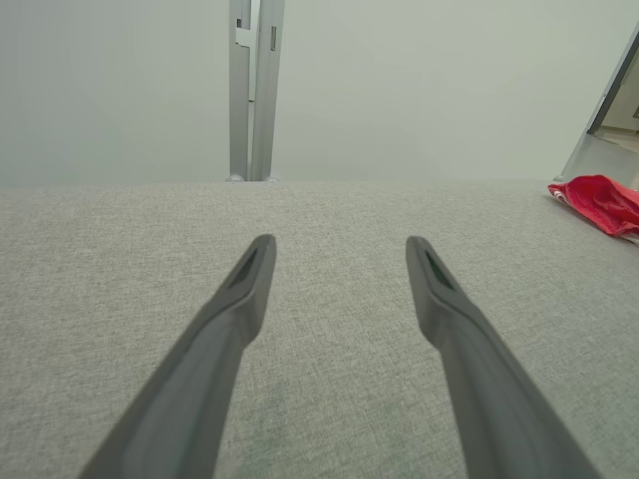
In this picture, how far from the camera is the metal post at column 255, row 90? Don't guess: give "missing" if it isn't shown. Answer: 561 mm
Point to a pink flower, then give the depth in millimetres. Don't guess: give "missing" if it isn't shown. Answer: missing
